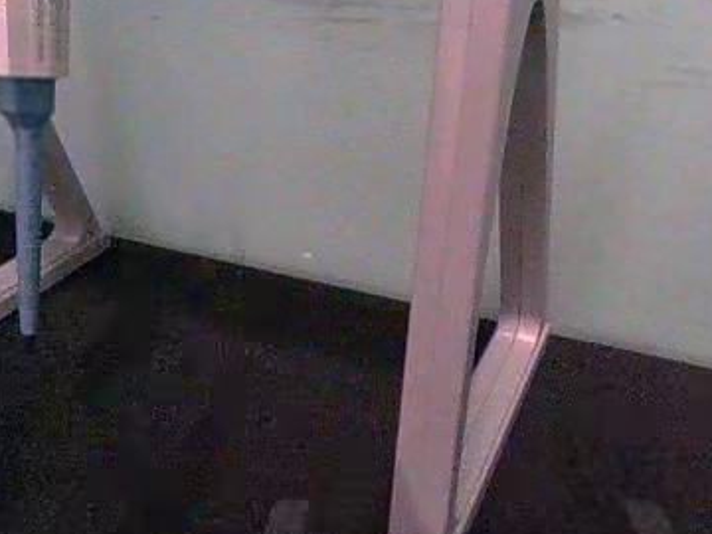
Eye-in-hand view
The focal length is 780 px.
What's the distance from my viewpoint to the surface at (309, 295)? It's roughly 45.0 cm from the lens.
From the camera's point of view, is the surface at (434, 214) or the surface at (220, 68) farther away? I think the surface at (220, 68).
Please report the distance between the lens and the surface at (10, 438). Approximately 36.0 cm.
